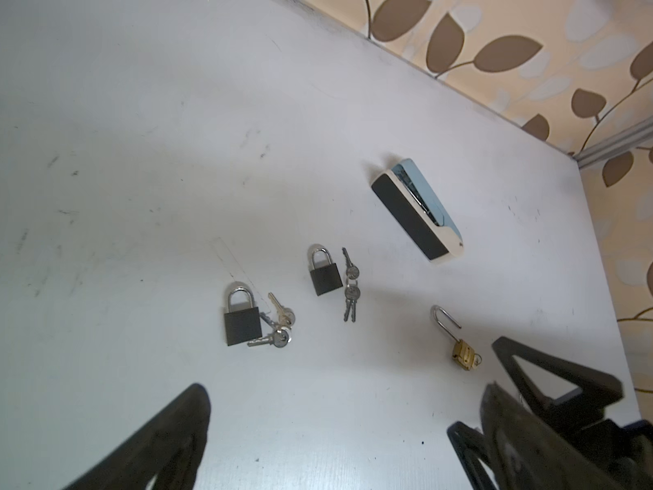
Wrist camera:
If the robot picked up the black padlock @ <242, 322>, it would carry it to the brass padlock @ <465, 356> by moving it to the right in the frame.
To line up with the blue-grey stapler, the gripper should sidestep right.
Relative to the key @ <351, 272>, the brass padlock @ <465, 356> is on the right in the image.
The blue-grey stapler is the target; the vertical direction the black padlock @ <242, 322> needs to travel in the image is up.
